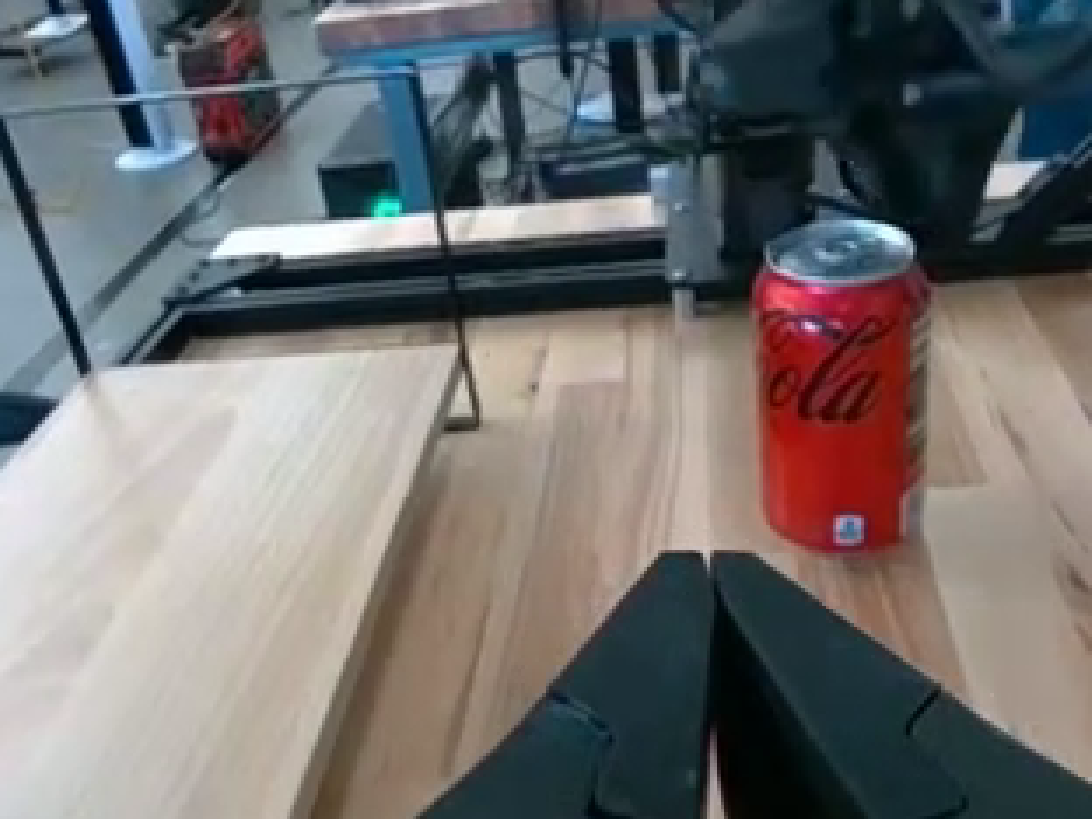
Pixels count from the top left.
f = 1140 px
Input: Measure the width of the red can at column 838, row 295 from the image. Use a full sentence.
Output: The width across the red can at column 838, row 295 works out to 0.061 meters.
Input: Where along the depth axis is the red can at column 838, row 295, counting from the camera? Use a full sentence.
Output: The scene depth at the red can at column 838, row 295 is 0.396 meters.
